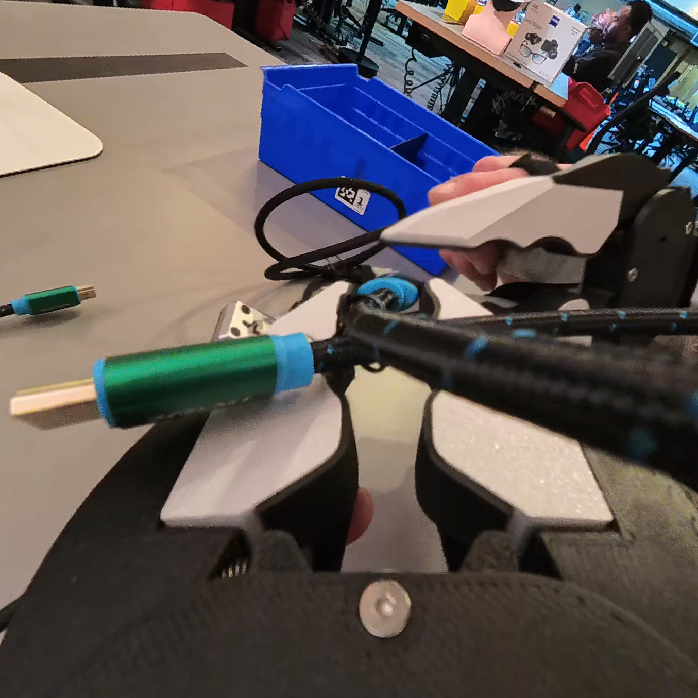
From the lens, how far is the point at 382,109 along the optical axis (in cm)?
58.0

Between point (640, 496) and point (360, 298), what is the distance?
7.9 cm

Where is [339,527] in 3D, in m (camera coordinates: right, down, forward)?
(-0.003, 0.103, 0.254)

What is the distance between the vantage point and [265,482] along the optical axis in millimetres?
70

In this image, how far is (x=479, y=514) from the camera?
2.58 inches

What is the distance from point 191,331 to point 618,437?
30.8cm

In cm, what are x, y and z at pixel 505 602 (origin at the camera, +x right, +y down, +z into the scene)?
(1.9, 3.0, 5.0)

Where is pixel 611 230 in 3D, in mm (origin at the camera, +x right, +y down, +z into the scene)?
(107, -49, 155)

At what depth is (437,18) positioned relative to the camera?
1.570 meters

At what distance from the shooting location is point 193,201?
416mm

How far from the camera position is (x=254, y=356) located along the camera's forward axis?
0.077 metres

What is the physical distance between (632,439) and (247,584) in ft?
0.162

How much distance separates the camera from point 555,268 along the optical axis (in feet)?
0.574

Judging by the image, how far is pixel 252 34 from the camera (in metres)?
3.043

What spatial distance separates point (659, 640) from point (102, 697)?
0.060 metres

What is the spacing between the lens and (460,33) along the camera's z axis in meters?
1.520
